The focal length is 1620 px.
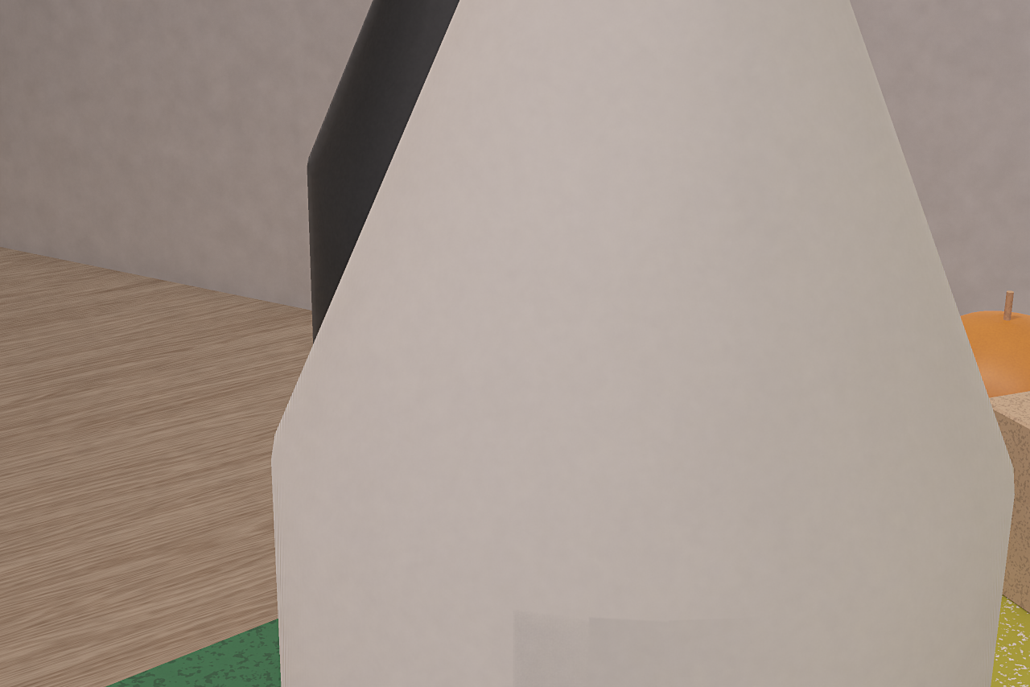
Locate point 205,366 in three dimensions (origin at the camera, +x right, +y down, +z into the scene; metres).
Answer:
(-0.596, 0.044, 3.125)

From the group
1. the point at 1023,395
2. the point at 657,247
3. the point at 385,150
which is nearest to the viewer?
the point at 657,247

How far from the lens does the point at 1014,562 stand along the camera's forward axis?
0.517 meters

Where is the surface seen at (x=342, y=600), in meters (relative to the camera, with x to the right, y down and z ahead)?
(-0.016, 0.023, 0.148)

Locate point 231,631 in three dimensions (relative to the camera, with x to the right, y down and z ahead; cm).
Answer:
(-38.1, 38.6, 217.8)

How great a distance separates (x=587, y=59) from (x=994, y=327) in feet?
1.492

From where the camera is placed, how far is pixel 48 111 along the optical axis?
3.663m

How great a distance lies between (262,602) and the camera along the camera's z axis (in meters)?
2.254

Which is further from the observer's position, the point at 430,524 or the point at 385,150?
the point at 385,150

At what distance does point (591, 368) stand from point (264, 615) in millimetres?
2145

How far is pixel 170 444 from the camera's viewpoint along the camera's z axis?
9.083 ft

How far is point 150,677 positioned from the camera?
0.405 metres

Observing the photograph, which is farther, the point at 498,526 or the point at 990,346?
the point at 990,346

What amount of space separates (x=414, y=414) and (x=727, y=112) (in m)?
0.038

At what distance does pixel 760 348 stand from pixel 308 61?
3208 millimetres

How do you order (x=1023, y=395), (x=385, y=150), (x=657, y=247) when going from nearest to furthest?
(x=657, y=247) → (x=385, y=150) → (x=1023, y=395)

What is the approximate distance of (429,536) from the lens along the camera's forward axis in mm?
140

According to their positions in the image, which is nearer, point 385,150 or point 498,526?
point 498,526

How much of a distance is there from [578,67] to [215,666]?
0.303m

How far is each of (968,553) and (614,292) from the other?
0.041m

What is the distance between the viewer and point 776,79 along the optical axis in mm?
139

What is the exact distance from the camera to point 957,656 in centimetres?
14.9

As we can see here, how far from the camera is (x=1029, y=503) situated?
50.6 cm
